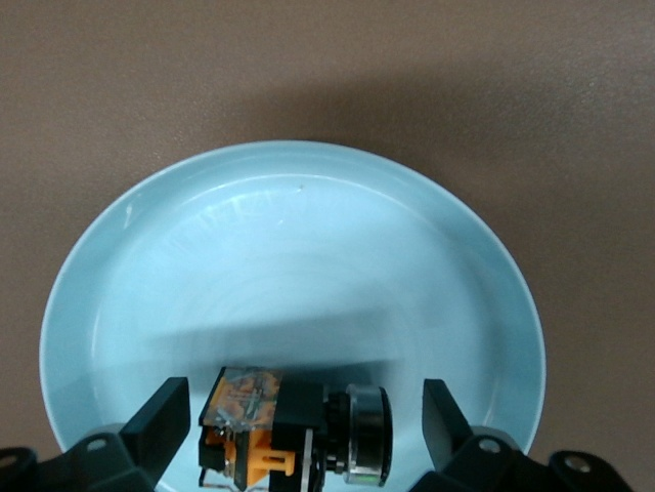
[request] Between the surface at (140, 275) and the surface at (579, 457), how far is it in mm?
[reply] Estimated: 147 mm.
[request] Quick one: the surface at (579, 457) nearer the lens than the surface at (348, 213)? Yes or no?
[reply] Yes
[request] Any idea how far the surface at (348, 213) is from the surface at (252, 366) in mm?
[reply] My estimate is 74 mm.
